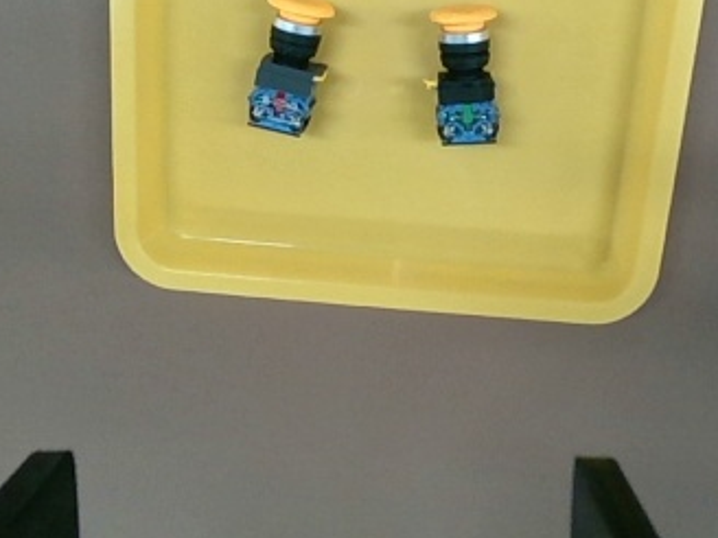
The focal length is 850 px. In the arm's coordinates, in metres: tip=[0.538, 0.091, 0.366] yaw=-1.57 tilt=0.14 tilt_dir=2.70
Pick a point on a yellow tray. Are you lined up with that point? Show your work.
Yellow tray: pixel (605, 79)
Going straight down, the gripper lands at: (402, 123)
Gap right in the picture ≈ 0.122 m
Gap up in the picture ≈ 0.027 m
Picture right, in the arm's axes = (cos(yaw), sin(yaw)) = (cos(-1.57), sin(-1.57)) = (0.001, -1.000)
Picture up, in the arm's axes = (-sin(yaw), cos(yaw)) = (1.000, 0.001)
Move = gap right × picture right + gap up × picture up = 0.122 × (0.001, -1.000) + 0.027 × (1.000, 0.001) = (0.027, -0.122) m
Target = tip + move = (0.538, 0.091) + (0.027, -0.122) = (0.565, -0.031) m
Length of the move = √(0.027² + (-0.122)²) = 0.125 m
Lined up (within 0.02 m)? 0.125 ≥ 0.02, so no
